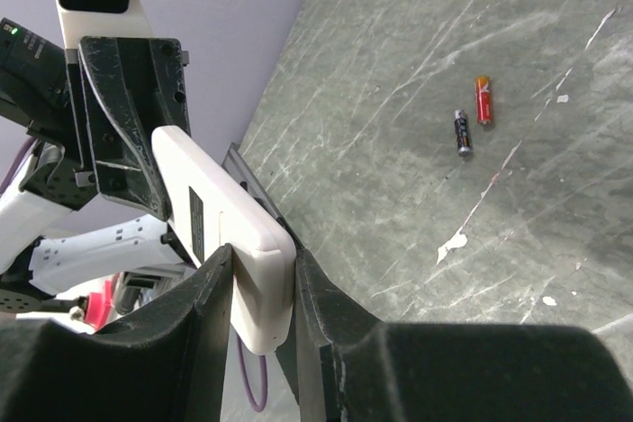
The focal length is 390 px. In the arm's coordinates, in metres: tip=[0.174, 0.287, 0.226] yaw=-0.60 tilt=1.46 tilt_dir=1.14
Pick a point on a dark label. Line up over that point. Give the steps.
Dark label: at (197, 203)
Spot straight below the gripper: (551, 319)
Error right in the picture: about -0.024 m
Error up in the picture: about 0.027 m
Picture right, in the arm's axes = (cos(yaw), sin(yaw)) = (cos(-0.60), sin(-0.60)) = (0.825, -0.565)
Picture up, in the arm's axes = (-sin(yaw), cos(yaw)) = (0.565, 0.825)
Move = error right * picture right + error up * picture up = -0.024 * (0.825, -0.565) + 0.027 * (0.565, 0.825) = (-0.005, 0.036) m
Target = tip + move = (0.174, 0.287) + (-0.005, 0.036) = (0.169, 0.323) m
Distance to move = sqrt((-0.005)^2 + 0.036^2) = 0.036 m
Lined up before the move (within 0.02 m)? 0.036 >= 0.02, so no
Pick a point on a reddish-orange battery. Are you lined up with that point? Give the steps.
Reddish-orange battery: at (483, 81)
Spot straight below the gripper: (551, 319)
Error right in the picture: about 0.014 m (measured parallel to the ground, though from here the point appears left of the landing spot)
Error up in the picture: about 0.192 m
Picture right, in the arm's axes = (cos(yaw), sin(yaw)) = (cos(-0.60), sin(-0.60)) = (0.825, -0.565)
Picture up, in the arm's axes = (-sin(yaw), cos(yaw)) = (0.565, 0.825)
Move = error right * picture right + error up * picture up = 0.014 * (0.825, -0.565) + 0.192 * (0.565, 0.825) = (0.120, 0.150) m
Target = tip + move = (0.174, 0.287) + (0.120, 0.150) = (0.294, 0.437) m
Distance to move = sqrt(0.120^2 + 0.150^2) = 0.192 m
Lined up (within 0.02 m)? 0.192 >= 0.02, so no
